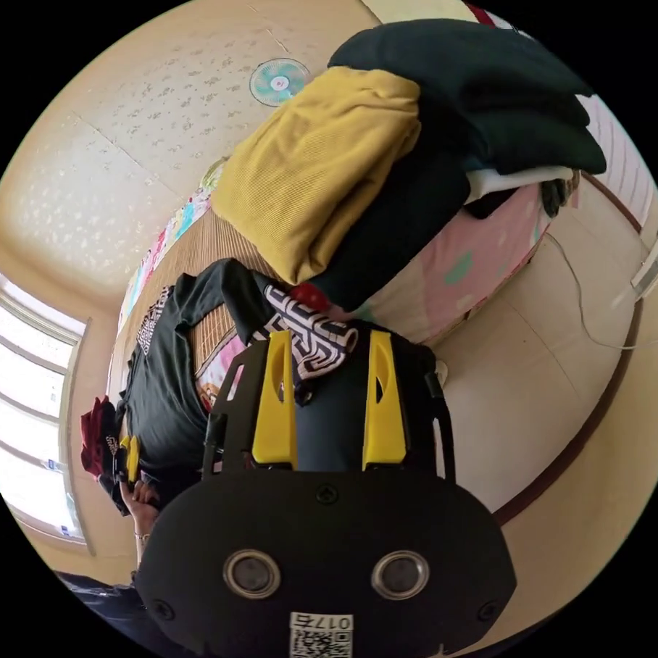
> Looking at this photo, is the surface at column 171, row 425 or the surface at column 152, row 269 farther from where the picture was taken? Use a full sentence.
From the camera's viewpoint, the farther of the surface at column 171, row 425 and the surface at column 152, row 269 is the surface at column 152, row 269.
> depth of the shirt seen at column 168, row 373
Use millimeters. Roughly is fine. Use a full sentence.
From the look of it, the shirt seen at column 168, row 373 is 406 mm from the camera.
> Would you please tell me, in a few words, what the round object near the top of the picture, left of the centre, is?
A teal and white fan
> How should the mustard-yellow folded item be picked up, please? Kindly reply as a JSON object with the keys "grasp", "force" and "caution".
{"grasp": "pinch through the folded layers together, supporting it from below if possible", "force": "gentle but firm", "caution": "keep it level so it does not unfold, and avoid disturbing the dark items next to it"}
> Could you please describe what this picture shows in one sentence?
A fisheye view from a black gripper with yellow jaws shows a bedroom where a dark garment with patterned cuffs is spread on a bed beside a stack of folded clothes, while a person's hand holds another gripper at the left.
